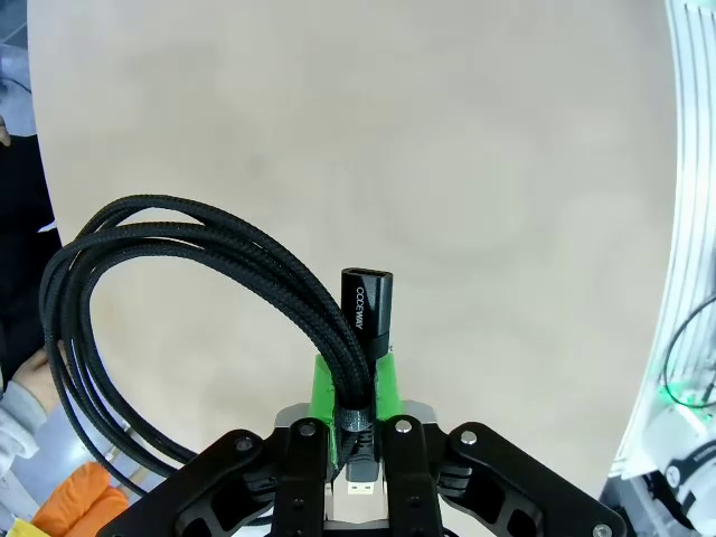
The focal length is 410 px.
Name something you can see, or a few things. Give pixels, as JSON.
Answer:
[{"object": "coiled black cable", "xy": [191, 291]}]

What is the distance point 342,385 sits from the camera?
13.3 cm

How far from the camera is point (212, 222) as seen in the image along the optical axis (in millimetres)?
117

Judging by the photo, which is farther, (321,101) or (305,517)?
(321,101)

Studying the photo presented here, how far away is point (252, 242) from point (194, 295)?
0.857 feet

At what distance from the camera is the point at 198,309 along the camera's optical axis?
13.93 inches

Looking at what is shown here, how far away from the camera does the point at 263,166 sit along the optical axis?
0.993 ft

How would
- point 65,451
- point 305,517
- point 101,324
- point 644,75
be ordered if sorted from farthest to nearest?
point 65,451, point 101,324, point 644,75, point 305,517

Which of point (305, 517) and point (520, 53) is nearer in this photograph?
point (305, 517)

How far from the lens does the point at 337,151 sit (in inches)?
11.65

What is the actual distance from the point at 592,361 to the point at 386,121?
0.303m

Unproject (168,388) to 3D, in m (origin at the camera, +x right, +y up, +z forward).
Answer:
(-0.203, -0.121, 0.394)

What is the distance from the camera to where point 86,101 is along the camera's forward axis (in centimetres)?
28.2

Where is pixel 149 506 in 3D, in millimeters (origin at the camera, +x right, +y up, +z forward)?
(-48, -53, 74)

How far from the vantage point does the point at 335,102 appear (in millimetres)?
282

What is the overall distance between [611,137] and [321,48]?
242 mm

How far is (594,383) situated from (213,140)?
43.0cm

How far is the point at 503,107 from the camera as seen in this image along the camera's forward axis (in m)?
0.275
